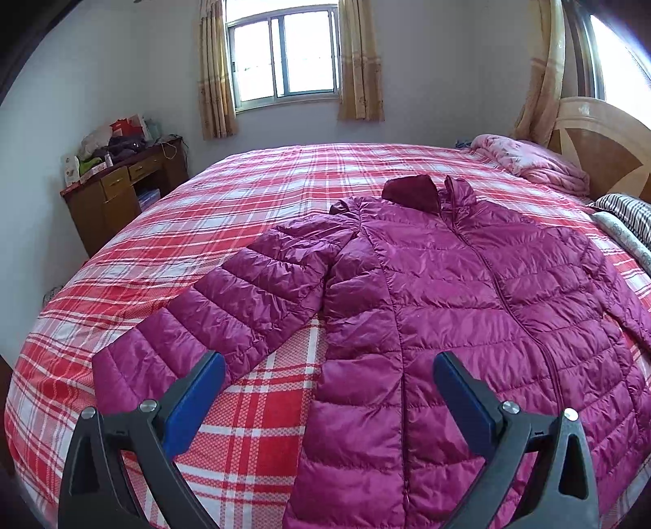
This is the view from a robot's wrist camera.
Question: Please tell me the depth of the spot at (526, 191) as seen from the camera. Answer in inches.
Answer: ~23.6 in

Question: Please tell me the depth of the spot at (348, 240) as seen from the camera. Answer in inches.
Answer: ~12.0 in

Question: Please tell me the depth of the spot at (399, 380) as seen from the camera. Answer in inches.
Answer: ~6.7 in

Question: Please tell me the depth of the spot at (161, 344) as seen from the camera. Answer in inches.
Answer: ~8.1 in

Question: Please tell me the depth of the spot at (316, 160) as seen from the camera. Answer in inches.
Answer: ~33.1 in

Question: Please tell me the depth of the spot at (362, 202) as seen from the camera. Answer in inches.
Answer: ~16.0 in

